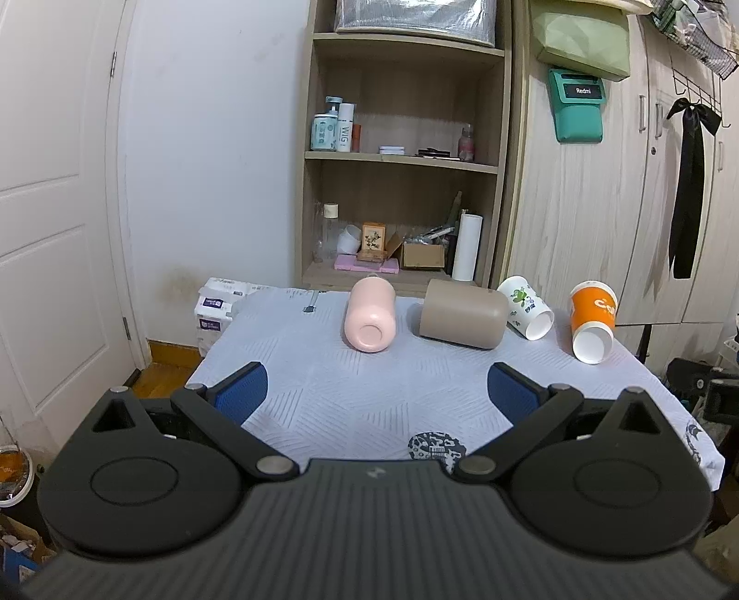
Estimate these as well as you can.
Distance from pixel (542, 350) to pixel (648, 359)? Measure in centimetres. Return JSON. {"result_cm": 83.5}
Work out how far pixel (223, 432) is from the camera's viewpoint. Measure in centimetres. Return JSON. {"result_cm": 6.9}
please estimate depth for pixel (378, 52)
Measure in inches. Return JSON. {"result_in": 29.4}
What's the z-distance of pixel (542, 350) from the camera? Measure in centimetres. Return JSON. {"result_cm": 42.4}
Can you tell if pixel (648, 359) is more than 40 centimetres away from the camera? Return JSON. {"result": true}
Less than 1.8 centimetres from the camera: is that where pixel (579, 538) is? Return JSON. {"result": false}
